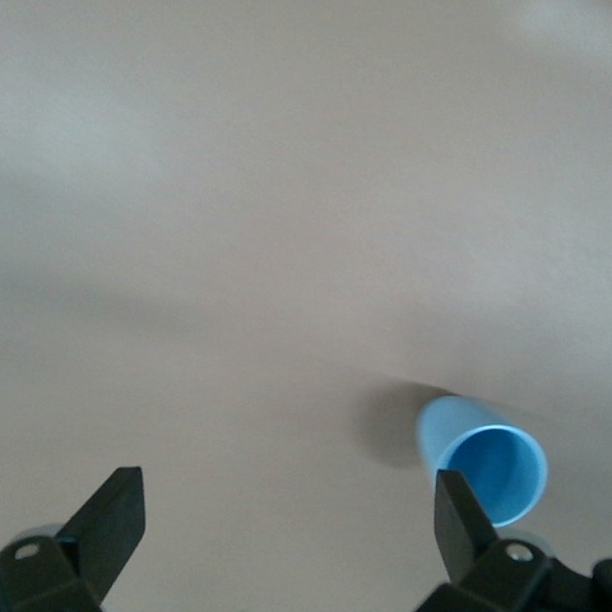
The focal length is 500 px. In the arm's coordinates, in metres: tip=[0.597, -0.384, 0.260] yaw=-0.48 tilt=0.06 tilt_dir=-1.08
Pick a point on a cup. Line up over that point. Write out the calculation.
Cup: at (464, 436)
Spot straight below the gripper: (292, 348)
Gap right in the image ≈ 0.112 m
Gap up in the image ≈ -0.042 m
Image right, in the arm's axes = (cos(yaw), sin(yaw)) = (cos(-0.48), sin(-0.48)) = (0.887, -0.462)
Image up, in the arm's axes = (-sin(yaw), cos(yaw)) = (0.462, 0.887)
Move = gap right * image right + gap up * image up = 0.112 * (0.887, -0.462) + (-0.042) * (0.462, 0.887) = (0.080, -0.089) m
Target = tip + move = (0.597, -0.384) + (0.080, -0.089) = (0.677, -0.473) m
Length of the move = sqrt(0.080^2 + (-0.089)^2) = 0.120 m
Already lined up (within 0.02 m)? 0.120 >= 0.02, so no
